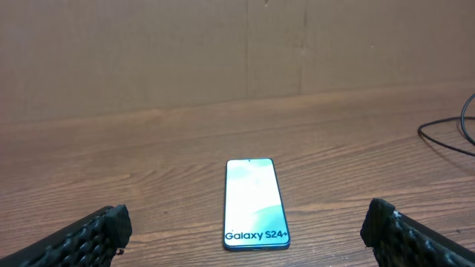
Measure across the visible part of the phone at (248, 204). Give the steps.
True span ≈ 7.4 cm
Edge pixels: (225, 205), (282, 203)
Span in pixels = sqrt((282 - 225)^2 + (205 - 203)^2) = 57 px
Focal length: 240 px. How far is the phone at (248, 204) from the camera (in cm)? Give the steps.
Distance from the camera = focal length * true span / span in pixels = 240 * 7.4 / 57 = 31.2 cm
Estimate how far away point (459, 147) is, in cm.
42.0
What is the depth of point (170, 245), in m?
0.275
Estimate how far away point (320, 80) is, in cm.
65.2
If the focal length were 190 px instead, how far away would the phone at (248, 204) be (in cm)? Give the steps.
Distance from the camera = focal length * true span / span in pixels = 190 * 7.4 / 57 = 24.7 cm
